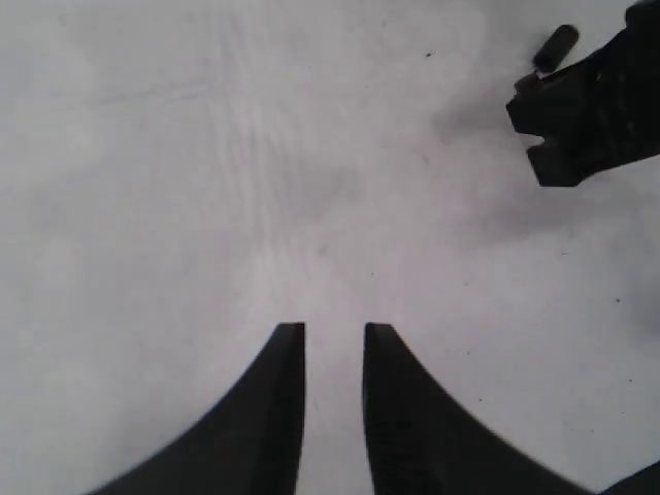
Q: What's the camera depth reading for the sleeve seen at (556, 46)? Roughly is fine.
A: about 42 cm
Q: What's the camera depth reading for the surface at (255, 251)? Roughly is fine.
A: about 34 cm
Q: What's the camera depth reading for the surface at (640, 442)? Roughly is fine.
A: about 40 cm
